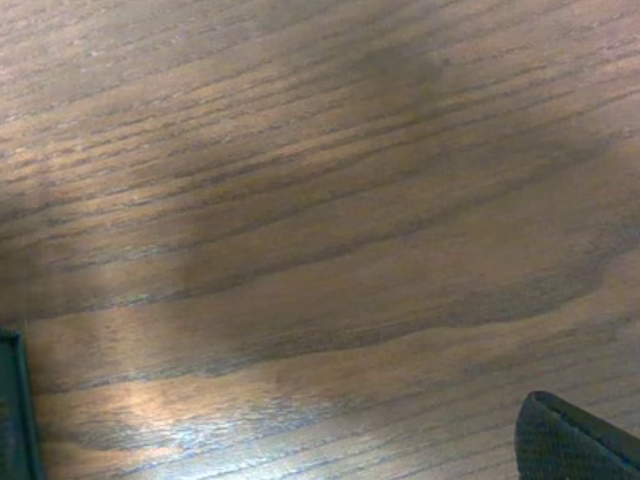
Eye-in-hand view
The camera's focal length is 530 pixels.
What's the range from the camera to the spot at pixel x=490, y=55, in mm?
188 mm

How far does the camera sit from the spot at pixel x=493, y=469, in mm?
158 mm

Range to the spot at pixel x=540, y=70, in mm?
187 mm

